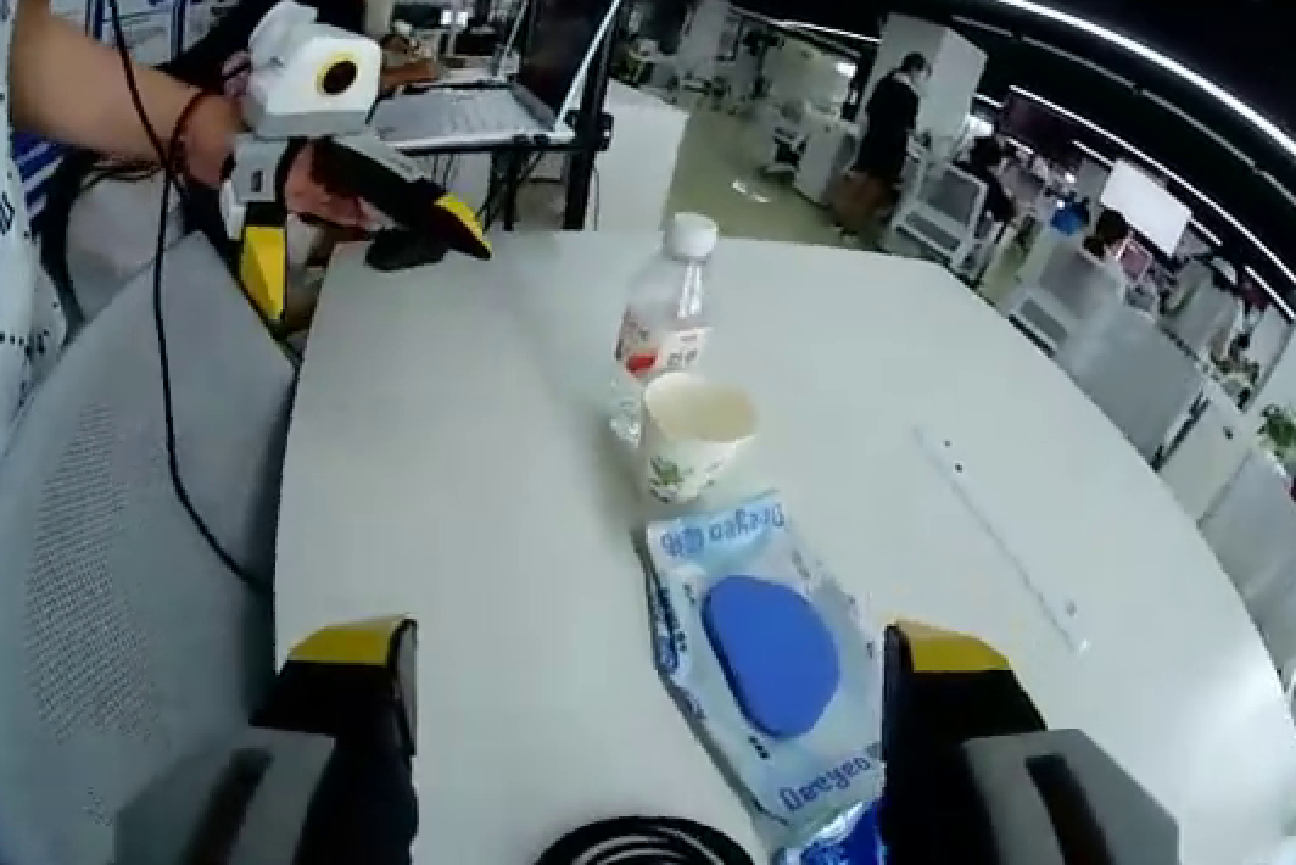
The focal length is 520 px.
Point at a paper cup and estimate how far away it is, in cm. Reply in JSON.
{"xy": [697, 422], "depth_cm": 31.9}
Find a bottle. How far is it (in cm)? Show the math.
Pixel: (663, 330)
Opposite edges: (625, 318), (705, 339)
Span in the image = √((705 − 625)² + (339 − 318)²) = 83 px
Real span ≈ 5.6 cm
Distance = focal length × real span ÷ span in the image = 520 × 5.6 ÷ 83 = 35.1 cm
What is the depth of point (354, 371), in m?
0.404
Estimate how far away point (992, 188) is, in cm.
217.6
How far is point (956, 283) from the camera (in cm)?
95.4
